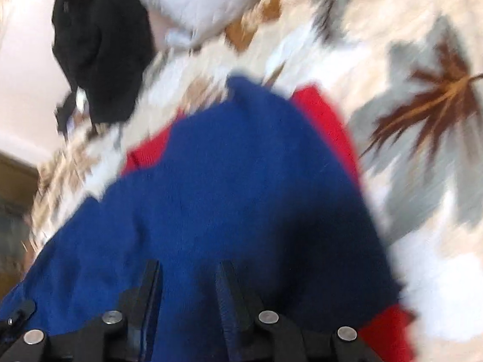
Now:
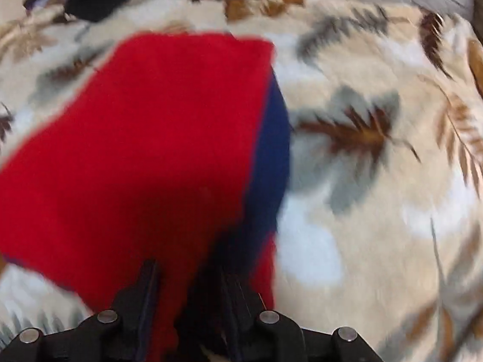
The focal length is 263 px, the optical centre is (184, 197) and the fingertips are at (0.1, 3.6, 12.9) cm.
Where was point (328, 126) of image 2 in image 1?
[410, 108]
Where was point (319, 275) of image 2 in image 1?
[476, 321]
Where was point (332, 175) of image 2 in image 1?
[449, 174]
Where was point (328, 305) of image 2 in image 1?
out of view
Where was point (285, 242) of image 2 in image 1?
[424, 297]
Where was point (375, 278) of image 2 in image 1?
out of view
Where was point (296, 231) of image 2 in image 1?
[432, 276]
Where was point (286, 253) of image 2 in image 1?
[429, 310]
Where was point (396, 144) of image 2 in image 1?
out of view
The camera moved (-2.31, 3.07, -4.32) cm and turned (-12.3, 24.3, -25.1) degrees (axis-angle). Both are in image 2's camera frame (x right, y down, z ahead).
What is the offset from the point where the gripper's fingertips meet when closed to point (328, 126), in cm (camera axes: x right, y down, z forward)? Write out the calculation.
Same point in image 1: (410, 108)
Lens distortion: too large to triangulate
Estimated depth ≈ 19.5 cm
Right of the camera ≈ 12.2 cm
Down from the camera ≈ -6.0 cm
From the fingertips = (right, down, depth) - fingertips = (12.2, -6.0, 19.5) - (0.1, 3.6, 12.9) = (12.1, -9.6, 6.6) cm
Between the fingers? no
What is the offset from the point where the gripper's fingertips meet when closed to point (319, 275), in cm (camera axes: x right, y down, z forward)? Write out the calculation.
Same point in image 1: (476, 321)
Lens distortion: too large to triangulate
Estimated depth ≈ 14.9 cm
Right of the camera ≈ 8.7 cm
Down from the camera ≈ 5.0 cm
From the fingertips = (right, down, depth) - fingertips = (8.7, 5.0, 14.9) - (0.1, 3.6, 12.9) = (8.6, 1.4, 2.0) cm
Between the fingers? no
